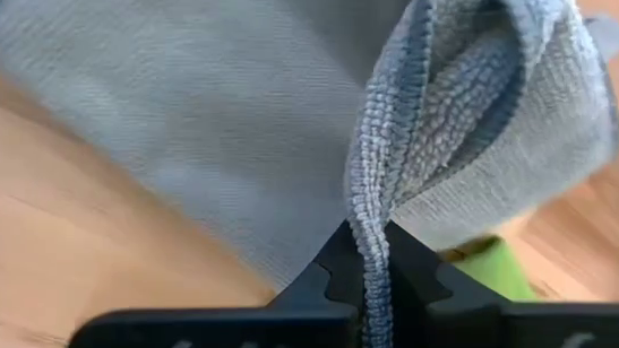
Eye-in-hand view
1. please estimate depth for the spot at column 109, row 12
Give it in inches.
4.7 in
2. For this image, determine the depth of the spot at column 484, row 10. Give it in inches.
4.2 in
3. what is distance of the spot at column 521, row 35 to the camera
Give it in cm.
10.4 cm
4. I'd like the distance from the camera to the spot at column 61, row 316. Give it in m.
0.154 m
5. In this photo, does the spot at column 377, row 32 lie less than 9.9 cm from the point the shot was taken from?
no
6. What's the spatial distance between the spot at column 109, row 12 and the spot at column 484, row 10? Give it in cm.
11.8 cm
